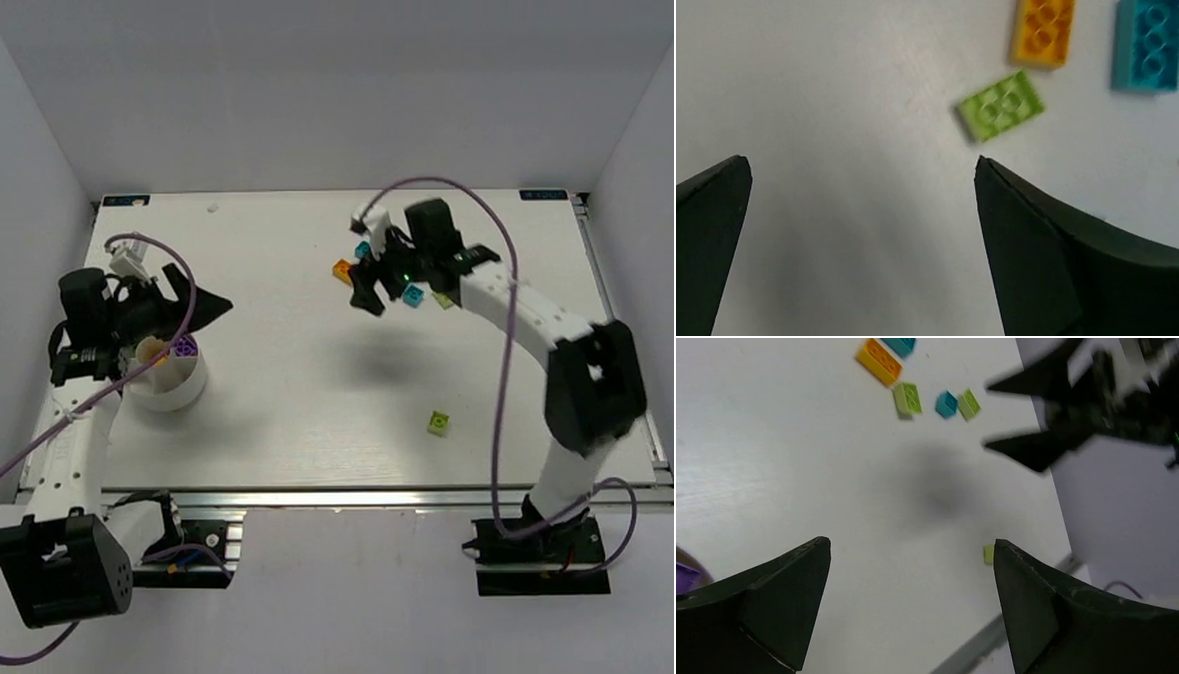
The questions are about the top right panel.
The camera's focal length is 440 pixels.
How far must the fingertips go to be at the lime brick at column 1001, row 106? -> Approx. 5.9 in.
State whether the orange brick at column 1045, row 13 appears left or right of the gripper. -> Right.
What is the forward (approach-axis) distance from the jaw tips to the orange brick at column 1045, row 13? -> Approx. 5.7 in.
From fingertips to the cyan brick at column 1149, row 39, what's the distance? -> Approx. 9.0 in.
